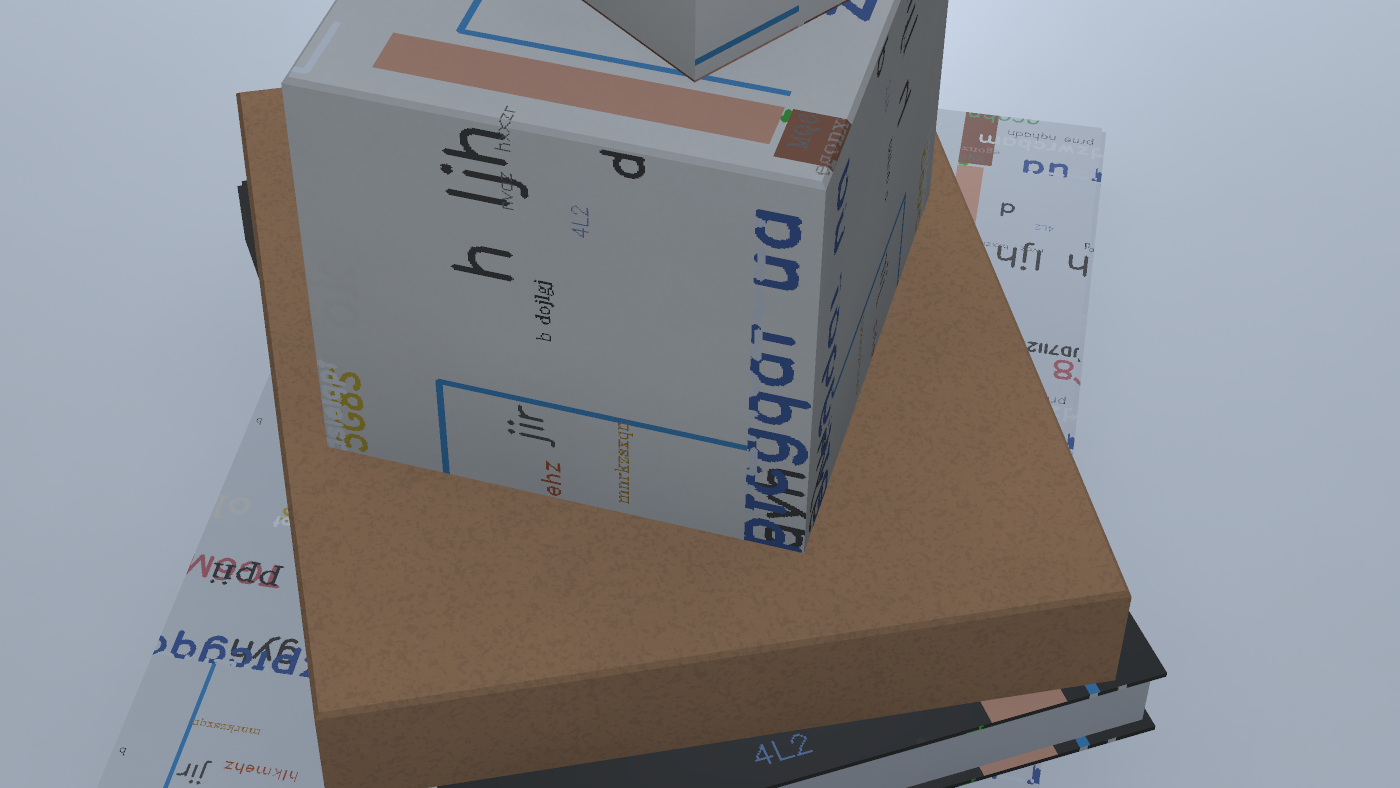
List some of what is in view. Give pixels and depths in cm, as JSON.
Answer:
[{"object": "box", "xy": [608, 247], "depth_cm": 38.3}]

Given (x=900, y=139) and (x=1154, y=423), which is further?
(x=1154, y=423)

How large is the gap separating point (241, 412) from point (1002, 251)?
0.15m

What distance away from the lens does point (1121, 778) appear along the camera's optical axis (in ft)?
1.49

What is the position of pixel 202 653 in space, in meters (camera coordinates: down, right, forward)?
(0.045, -0.086, 0.451)

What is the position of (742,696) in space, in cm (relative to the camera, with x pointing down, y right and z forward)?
(4.8, 0.7, 41.2)

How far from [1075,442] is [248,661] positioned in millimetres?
167

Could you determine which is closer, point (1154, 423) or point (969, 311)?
point (969, 311)

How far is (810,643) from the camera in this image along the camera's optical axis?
406 mm

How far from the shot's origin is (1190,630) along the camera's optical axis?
477 mm

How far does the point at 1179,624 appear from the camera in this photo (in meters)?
0.48

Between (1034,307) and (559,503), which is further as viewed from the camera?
(1034,307)

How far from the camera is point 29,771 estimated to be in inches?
17.75

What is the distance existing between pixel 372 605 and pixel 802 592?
68 millimetres

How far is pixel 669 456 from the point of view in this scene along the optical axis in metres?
0.41

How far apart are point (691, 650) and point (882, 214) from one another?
78 millimetres

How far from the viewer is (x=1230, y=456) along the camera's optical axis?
50.8cm

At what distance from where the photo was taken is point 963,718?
0.42 m
